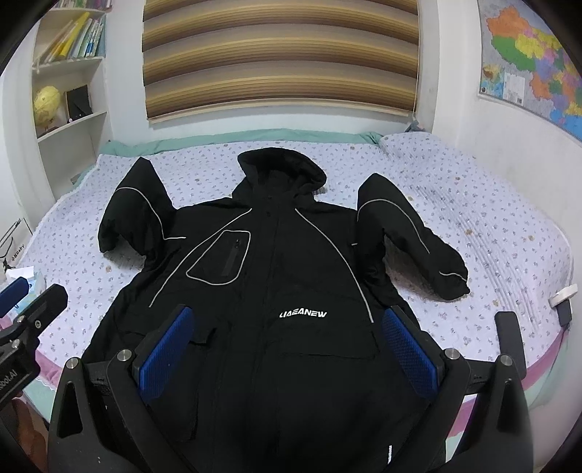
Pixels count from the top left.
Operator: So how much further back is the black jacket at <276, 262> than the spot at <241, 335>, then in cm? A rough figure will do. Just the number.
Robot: 13
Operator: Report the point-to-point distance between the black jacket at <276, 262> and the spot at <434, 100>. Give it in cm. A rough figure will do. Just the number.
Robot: 102
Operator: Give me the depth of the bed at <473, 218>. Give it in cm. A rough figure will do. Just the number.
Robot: 46
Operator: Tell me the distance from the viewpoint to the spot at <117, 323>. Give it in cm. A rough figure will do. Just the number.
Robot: 29
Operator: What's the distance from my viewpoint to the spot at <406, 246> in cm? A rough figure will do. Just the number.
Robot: 32
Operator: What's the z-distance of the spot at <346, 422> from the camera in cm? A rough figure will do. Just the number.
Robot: 20
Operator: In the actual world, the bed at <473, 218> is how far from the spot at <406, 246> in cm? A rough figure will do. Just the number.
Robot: 36
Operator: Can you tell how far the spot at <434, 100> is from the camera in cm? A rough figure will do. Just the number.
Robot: 71
